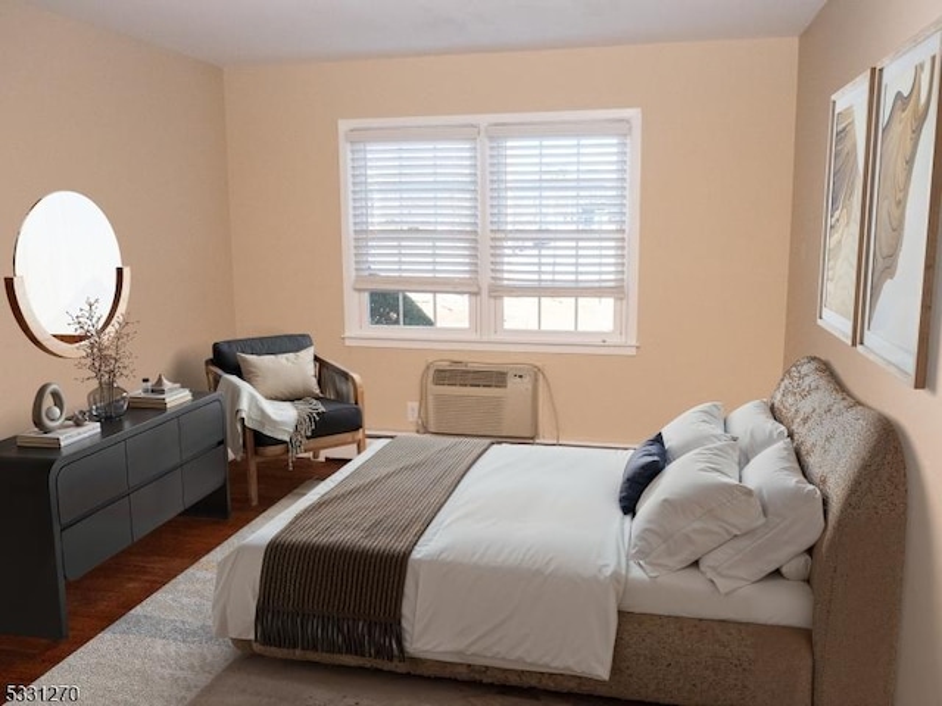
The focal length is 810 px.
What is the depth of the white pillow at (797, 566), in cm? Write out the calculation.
Opposite edges: (778, 569), (811, 569)
Physical size ≈ 9.8 cm
Size in pixels = 811 − 778 = 33 px
Depth = focal length × physical size / size in pixels = 810 × 9.8 / 33 = 240.5 cm
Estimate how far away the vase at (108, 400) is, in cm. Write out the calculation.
Opposite edges: (87, 401), (128, 401)
Physical size ≈ 18.5 cm
Size in pixels = 128 − 87 = 41 px
Depth = focal length × physical size / size in pixels = 810 × 18.5 / 41 = 365.5 cm
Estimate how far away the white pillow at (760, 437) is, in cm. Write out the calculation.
Opposite edges: (739, 462), (787, 430)
Physical size ≈ 22.1 cm
Size in pixels = √((787 − 739)² + (462 − 430)²) = 58 px
Depth = focal length × physical size / size in pixels = 810 × 22.1 / 58 = 308.6 cm
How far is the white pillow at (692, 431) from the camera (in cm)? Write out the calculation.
Opposite edges: (663, 444), (724, 413)
Physical size ≈ 26.9 cm
Size in pixels = √((724 − 663)² + (444 − 413)²) = 68 px
Depth = focal length × physical size / size in pixels = 810 × 26.9 / 68 = 320.4 cm
